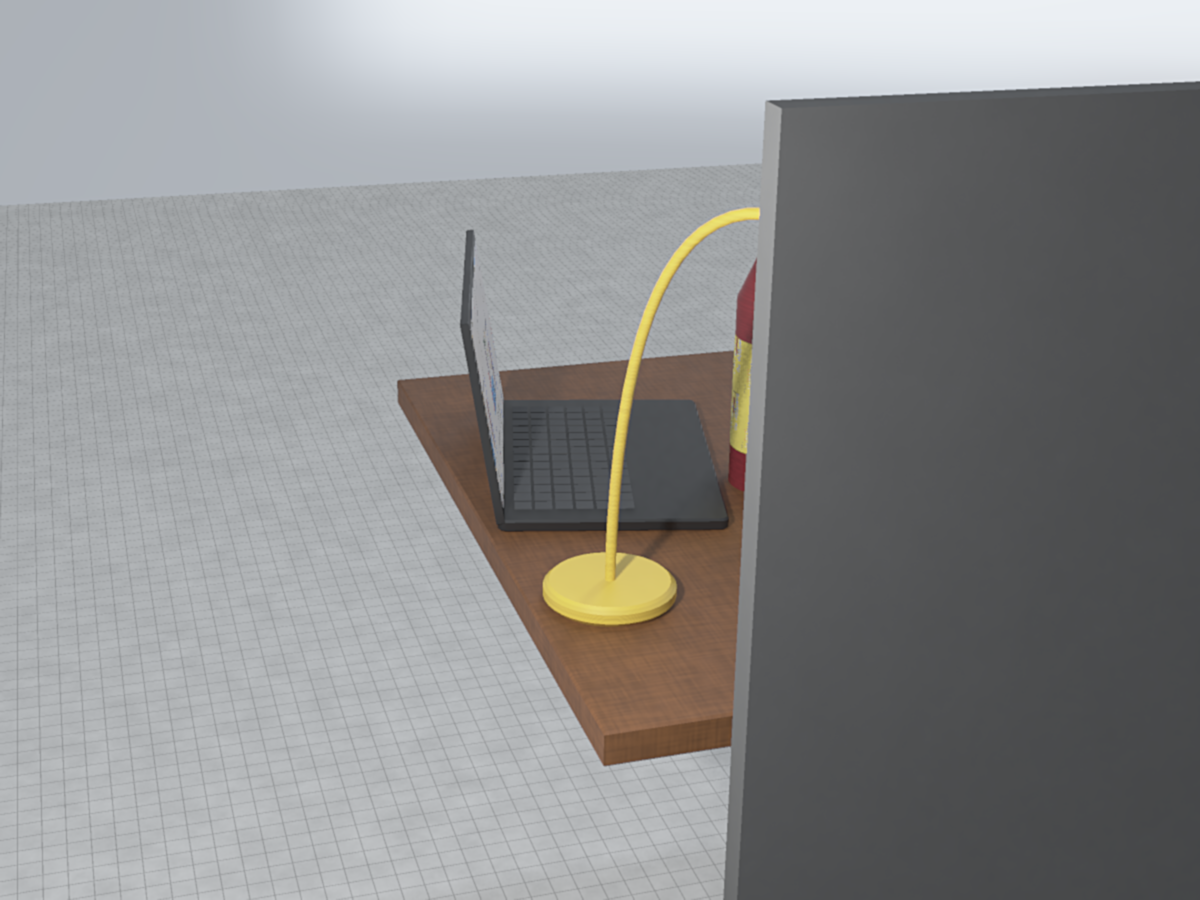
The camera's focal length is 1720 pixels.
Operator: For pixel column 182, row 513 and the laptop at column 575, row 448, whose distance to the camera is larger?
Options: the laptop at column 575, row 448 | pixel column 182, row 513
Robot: pixel column 182, row 513
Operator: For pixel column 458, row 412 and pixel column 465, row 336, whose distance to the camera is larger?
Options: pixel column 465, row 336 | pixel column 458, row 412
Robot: pixel column 458, row 412
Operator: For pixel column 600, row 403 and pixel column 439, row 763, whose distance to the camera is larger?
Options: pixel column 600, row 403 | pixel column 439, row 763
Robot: pixel column 439, row 763
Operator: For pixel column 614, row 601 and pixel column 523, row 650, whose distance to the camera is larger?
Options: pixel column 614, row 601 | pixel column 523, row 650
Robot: pixel column 523, row 650
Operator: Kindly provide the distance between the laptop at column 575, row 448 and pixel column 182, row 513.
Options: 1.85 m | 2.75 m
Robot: 1.85 m
